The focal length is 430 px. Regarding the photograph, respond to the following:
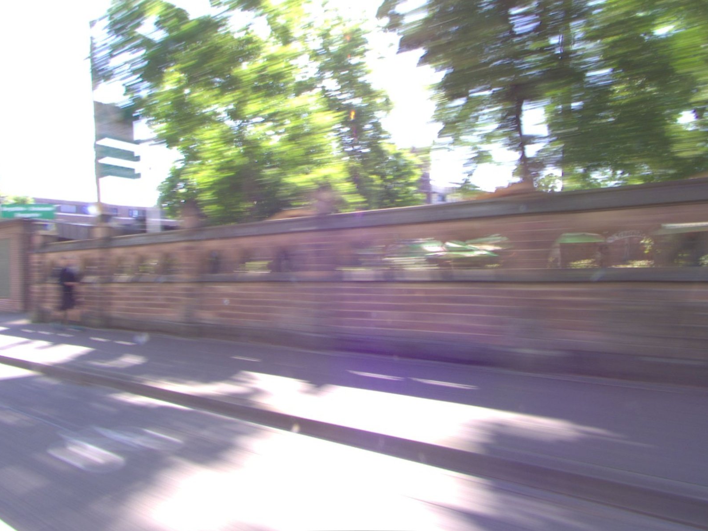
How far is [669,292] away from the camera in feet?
16.1

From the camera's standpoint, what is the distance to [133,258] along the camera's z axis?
1064 centimetres

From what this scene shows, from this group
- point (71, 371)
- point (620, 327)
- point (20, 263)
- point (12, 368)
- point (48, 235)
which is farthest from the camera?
point (20, 263)

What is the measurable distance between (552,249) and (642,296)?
3.63ft

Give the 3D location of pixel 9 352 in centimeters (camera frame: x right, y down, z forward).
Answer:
(-684, 166, 868)

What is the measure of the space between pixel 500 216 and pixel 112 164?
906 centimetres

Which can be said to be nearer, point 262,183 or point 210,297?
point 210,297

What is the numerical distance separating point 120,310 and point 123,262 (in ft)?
4.04

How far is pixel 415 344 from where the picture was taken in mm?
6486

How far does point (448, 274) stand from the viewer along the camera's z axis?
6.32 meters

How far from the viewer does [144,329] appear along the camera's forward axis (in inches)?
405

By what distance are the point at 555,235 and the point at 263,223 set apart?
6697 mm

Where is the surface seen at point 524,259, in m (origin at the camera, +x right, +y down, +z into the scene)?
(2.23, -0.08, 5.68)

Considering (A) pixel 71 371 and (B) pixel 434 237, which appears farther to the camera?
(A) pixel 71 371

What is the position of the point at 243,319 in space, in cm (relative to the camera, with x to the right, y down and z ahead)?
(-217, 102, 856)

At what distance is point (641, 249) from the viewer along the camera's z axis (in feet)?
16.6

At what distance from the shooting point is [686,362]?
4.78 metres

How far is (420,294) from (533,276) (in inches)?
64.3

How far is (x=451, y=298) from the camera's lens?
6.25 metres

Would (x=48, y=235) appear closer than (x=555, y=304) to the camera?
No

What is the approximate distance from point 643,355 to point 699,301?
2.65ft

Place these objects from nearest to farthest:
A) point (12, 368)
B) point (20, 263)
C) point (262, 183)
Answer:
point (12, 368), point (262, 183), point (20, 263)

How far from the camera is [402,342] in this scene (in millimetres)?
6634
